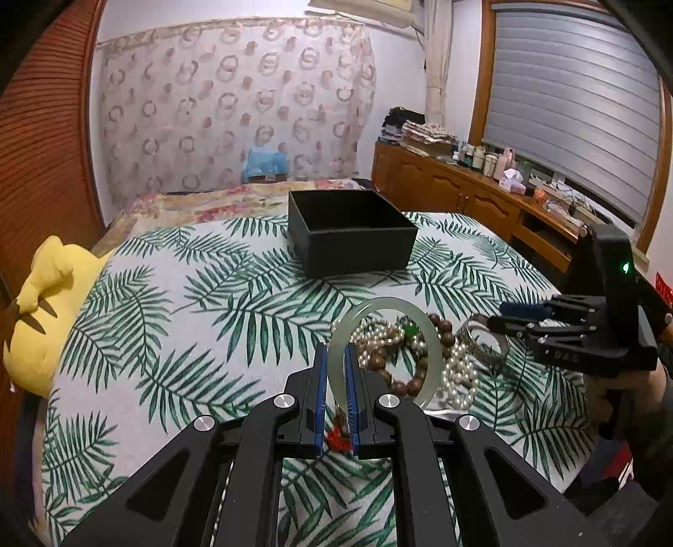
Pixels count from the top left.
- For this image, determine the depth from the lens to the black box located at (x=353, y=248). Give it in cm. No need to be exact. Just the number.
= 27
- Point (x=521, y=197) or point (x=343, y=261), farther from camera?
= point (x=521, y=197)
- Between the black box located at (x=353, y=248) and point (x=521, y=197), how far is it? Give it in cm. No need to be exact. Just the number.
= 137
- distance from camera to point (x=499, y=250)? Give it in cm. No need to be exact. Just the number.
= 40
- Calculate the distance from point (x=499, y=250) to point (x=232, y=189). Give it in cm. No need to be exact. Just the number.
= 133
